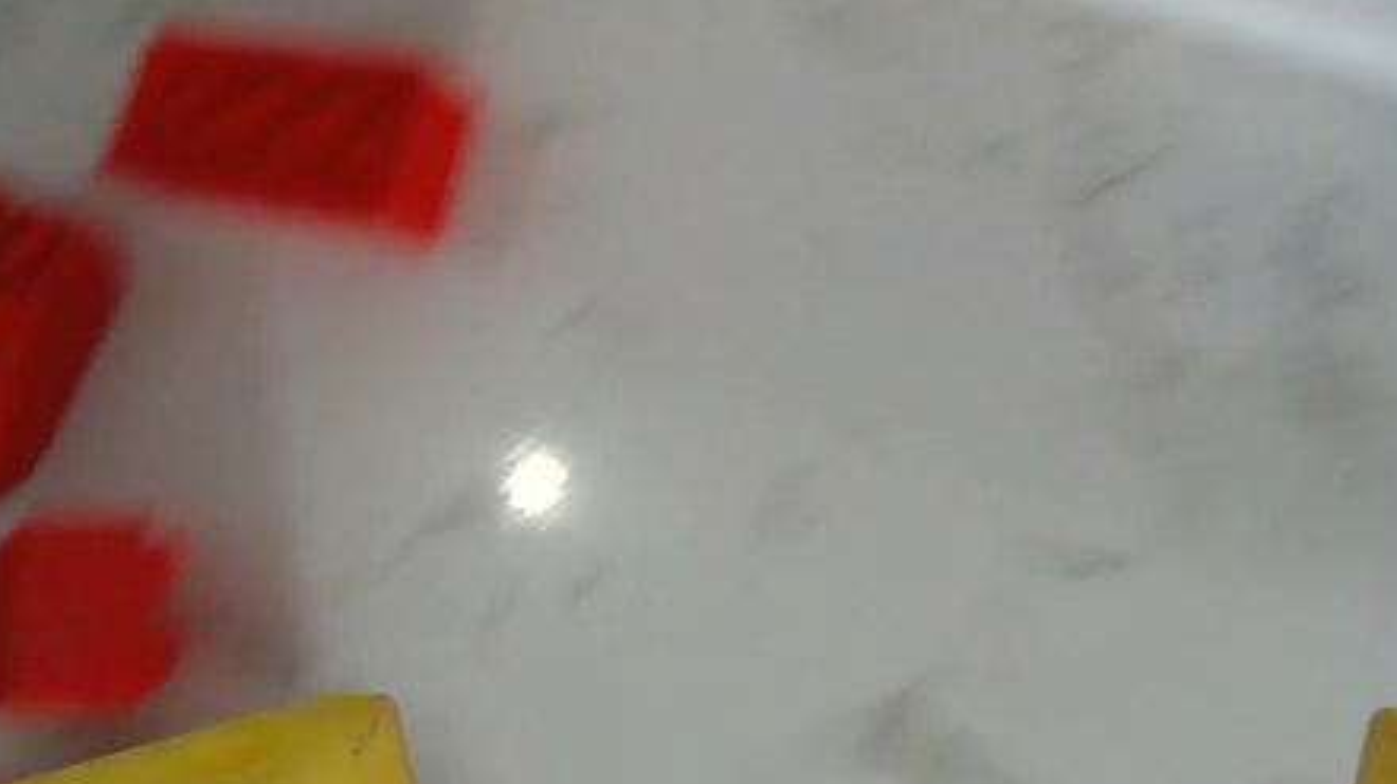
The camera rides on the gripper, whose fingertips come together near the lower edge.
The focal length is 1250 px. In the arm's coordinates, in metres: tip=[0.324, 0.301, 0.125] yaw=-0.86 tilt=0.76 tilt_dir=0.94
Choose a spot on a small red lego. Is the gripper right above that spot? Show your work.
Small red lego: at (84, 639)
Where the gripper would land: (1039, 724)
Error right in the image ≈ -0.153 m
Error up in the image ≈ 0.013 m
Image right, in the arm's axes = (cos(yaw), sin(yaw)) = (cos(-0.86), sin(-0.86)) = (0.652, -0.758)
Image up, in the arm's axes = (-sin(yaw), cos(yaw)) = (0.758, 0.652)
Move = error right × image right + error up × image up = -0.153 × (0.652, -0.758) + 0.013 × (0.758, 0.652) = (-0.090, 0.124) m
Target = tip + move = (0.324, 0.301) + (-0.090, 0.124) = (0.234, 0.425) m
Distance to move = √((-0.090)² + 0.124²) = 0.153 m
Lined up (within 0.02 m)? 0.153 ≥ 0.02, so no
